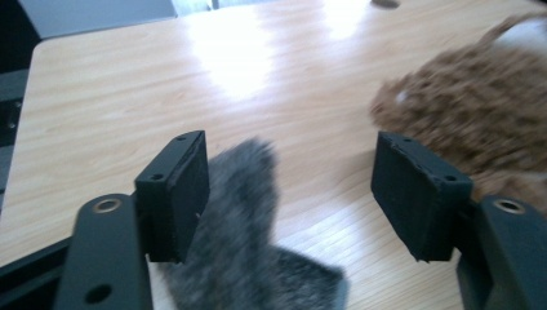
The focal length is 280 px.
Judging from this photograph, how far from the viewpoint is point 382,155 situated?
0.104m

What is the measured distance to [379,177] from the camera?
0.352 feet

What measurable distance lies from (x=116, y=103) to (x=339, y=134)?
0.248m

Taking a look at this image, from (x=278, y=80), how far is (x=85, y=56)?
26.5 cm

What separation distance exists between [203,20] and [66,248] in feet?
1.477

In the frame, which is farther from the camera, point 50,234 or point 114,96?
point 114,96

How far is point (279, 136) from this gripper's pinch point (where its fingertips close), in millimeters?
176

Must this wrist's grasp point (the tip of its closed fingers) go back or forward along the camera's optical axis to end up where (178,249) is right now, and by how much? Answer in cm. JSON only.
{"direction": "back", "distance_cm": 3.0}

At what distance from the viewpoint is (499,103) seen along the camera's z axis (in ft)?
0.529

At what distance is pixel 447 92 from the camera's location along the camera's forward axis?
0.574 feet

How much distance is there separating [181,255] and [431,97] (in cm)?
17.6

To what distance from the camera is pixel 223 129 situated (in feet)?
0.943

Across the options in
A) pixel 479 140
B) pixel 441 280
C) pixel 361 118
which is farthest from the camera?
pixel 361 118

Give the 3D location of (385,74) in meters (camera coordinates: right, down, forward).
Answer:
(0.141, -0.103, 0.354)

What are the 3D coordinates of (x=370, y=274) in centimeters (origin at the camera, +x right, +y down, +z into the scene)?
(6.9, 8.5, 19.9)

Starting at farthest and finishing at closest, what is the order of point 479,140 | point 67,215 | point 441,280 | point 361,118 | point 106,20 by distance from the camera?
point 106,20, point 361,118, point 67,215, point 441,280, point 479,140

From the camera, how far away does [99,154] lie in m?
0.267

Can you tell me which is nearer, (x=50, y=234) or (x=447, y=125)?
(x=447, y=125)

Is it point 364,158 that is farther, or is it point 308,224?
point 364,158

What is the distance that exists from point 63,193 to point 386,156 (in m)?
0.264

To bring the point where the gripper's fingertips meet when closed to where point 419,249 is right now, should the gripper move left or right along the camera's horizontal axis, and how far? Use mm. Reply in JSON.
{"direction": "right", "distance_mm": 38}

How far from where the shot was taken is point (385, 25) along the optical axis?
1.448 feet

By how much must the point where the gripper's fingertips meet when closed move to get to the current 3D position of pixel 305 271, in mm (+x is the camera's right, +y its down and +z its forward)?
(18, 87, 89)

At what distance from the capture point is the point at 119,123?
29.3cm

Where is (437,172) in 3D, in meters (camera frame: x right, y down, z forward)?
(0.046, 0.005, 0.078)

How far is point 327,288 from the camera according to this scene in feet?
0.626

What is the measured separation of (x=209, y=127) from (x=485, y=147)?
0.756ft
